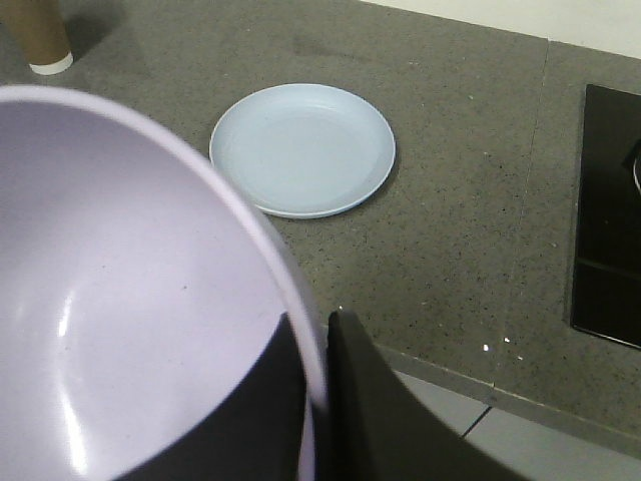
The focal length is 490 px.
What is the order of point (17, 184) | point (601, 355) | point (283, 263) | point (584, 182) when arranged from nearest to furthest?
1. point (283, 263)
2. point (17, 184)
3. point (601, 355)
4. point (584, 182)

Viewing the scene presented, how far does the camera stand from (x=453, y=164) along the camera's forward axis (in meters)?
0.615

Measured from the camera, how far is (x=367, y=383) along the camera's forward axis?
8.5 cm

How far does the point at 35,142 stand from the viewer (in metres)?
0.133

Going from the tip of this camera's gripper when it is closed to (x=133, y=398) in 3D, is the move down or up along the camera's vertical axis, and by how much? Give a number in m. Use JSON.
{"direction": "down", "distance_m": 0.025}

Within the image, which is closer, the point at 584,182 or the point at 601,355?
the point at 601,355

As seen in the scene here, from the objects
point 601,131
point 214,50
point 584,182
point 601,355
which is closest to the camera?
point 601,355

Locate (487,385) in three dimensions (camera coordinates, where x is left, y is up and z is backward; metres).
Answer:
(-0.150, -0.145, -0.449)

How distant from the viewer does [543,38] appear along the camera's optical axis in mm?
788

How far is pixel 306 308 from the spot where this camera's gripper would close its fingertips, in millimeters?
23

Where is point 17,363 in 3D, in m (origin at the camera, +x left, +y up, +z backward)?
(0.094, -0.044, -0.156)

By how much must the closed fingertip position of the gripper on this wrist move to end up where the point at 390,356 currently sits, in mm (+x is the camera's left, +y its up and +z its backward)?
(-66, -96, -352)

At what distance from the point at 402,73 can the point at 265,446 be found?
0.719m

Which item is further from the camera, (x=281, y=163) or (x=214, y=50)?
(x=214, y=50)

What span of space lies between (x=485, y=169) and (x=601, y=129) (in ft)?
0.580

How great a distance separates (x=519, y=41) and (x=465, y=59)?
10.5 cm

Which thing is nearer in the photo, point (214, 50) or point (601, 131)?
point (601, 131)

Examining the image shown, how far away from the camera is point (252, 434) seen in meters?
0.069

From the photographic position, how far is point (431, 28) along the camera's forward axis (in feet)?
2.634

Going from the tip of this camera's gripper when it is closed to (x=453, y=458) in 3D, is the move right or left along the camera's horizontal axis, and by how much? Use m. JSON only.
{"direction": "right", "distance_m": 0.017}

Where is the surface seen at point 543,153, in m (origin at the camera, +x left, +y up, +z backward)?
(-0.280, 0.088, -0.629)

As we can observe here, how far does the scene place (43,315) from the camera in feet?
0.527

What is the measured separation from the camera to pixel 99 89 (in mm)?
696

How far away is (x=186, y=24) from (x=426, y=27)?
0.384 meters

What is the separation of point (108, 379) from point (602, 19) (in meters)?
0.835

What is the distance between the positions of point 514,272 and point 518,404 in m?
0.135

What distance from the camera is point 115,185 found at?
148mm
